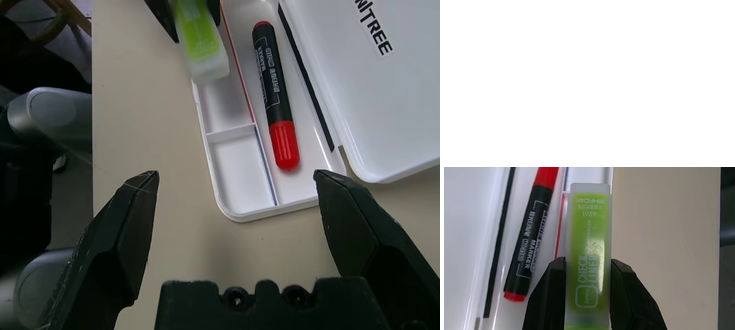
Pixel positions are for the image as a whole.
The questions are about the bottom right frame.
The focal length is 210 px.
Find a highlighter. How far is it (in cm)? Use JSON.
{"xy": [589, 254], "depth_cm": 10.6}
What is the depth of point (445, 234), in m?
0.142
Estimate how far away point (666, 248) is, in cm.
16.5
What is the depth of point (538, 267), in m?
0.166
